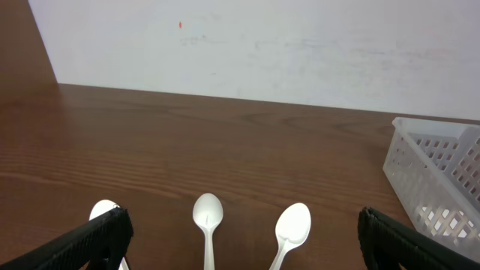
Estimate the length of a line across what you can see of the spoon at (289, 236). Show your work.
True size ≈ 3.3 cm
Opposite edges: (276, 235), (305, 239)
Size in the image = √((305 - 276)² + (239 - 235)²) = 29 px
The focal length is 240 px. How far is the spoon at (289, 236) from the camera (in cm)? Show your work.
Depth = focal length · true size / size in the image = 240 · 3.3 / 29 = 27.3 cm
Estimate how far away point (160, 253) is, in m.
0.255
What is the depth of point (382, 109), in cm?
59.4
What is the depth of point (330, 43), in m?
0.525
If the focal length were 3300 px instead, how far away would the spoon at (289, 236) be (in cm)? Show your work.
Depth = focal length · true size / size in the image = 3300 · 3.3 / 29 = 375.5 cm
